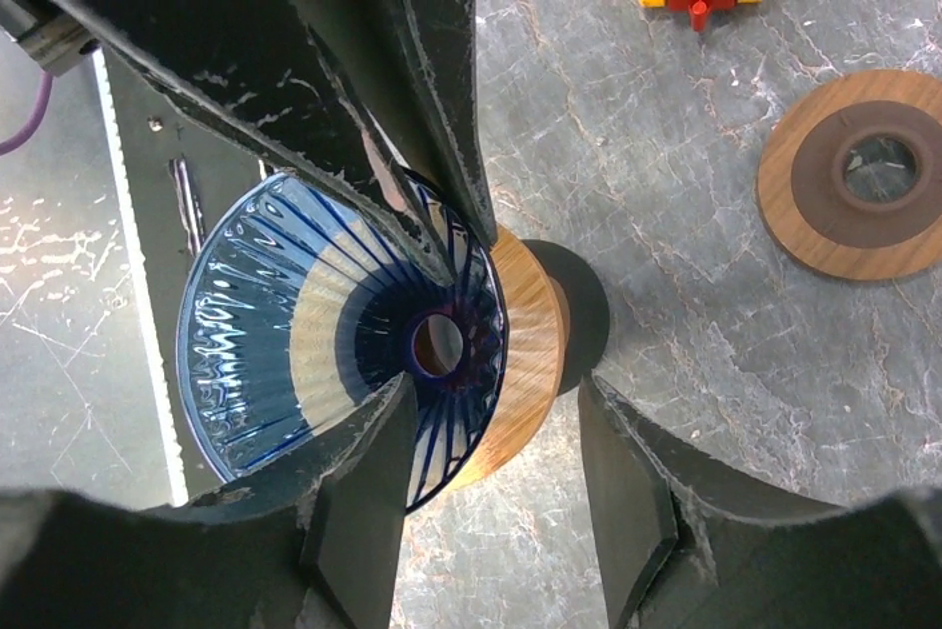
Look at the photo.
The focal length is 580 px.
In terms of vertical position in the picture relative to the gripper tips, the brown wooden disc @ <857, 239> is further up.
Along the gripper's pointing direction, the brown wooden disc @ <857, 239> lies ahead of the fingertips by 121 mm.
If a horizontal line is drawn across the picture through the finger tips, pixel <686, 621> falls below it.
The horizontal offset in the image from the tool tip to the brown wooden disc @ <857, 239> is 170 mm to the right.
